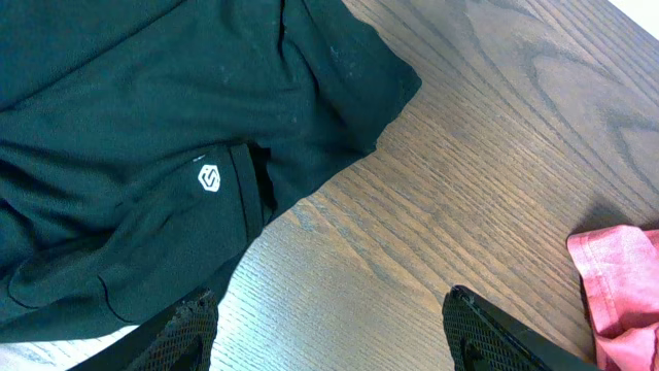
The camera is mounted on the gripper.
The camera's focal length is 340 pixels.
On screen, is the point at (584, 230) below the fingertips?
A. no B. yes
A. no

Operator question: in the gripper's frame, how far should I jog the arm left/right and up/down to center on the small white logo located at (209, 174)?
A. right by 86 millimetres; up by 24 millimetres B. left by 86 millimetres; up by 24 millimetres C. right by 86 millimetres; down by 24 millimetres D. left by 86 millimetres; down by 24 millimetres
D. left by 86 millimetres; down by 24 millimetres

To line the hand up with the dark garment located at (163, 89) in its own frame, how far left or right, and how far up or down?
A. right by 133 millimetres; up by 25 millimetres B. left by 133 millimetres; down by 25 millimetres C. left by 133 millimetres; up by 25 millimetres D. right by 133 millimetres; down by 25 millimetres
C. left by 133 millimetres; up by 25 millimetres

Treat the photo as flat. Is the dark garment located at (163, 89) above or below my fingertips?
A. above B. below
A. above

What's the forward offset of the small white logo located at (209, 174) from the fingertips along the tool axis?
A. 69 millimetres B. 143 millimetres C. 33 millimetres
B. 143 millimetres

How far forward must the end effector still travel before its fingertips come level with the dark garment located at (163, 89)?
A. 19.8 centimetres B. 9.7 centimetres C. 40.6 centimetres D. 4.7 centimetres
A. 19.8 centimetres

